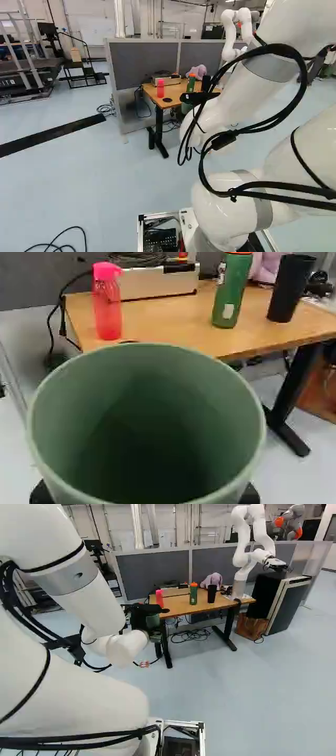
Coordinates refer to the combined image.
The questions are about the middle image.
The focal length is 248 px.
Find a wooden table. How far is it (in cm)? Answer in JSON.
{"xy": [169, 330], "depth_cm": 70.0}
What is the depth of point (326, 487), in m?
1.137
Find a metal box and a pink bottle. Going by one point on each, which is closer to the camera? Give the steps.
Metal box: pixel (158, 282), depth ≈ 89.1 cm
Pink bottle: pixel (107, 303), depth ≈ 60.1 cm
Depths: 60.1 < 89.1
Closer to the camera: pink bottle
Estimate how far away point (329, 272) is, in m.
1.407
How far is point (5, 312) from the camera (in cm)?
95.2
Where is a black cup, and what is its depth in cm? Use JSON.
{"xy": [290, 291], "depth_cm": 69.5}
